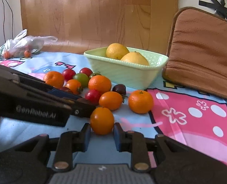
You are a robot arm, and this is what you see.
Question: How much distance lies between the small orange tomato seen at <102, 120> and the point at <45, 67>, point to point?
(1) 29.3 centimeters
(2) 16.4 centimeters
Answer: (1)

Question: How far does the camera sit from the small orange tomato seen at <102, 120>?
(1) 14.2 centimeters
(2) 42.3 centimeters
(3) 8.2 centimeters
(4) 24.5 centimeters
Answer: (1)

Question: Work out how far the point at <45, 67> is from the camera's viewpoint.
(1) 17.1 centimeters
(2) 34.9 centimeters
(3) 8.3 centimeters
Answer: (2)

Question: Give me the range from the camera to the point at <41, 110>.
(1) 9.3 centimeters
(2) 19.0 centimeters
(3) 4.5 centimeters
(4) 2.2 centimeters
Answer: (1)

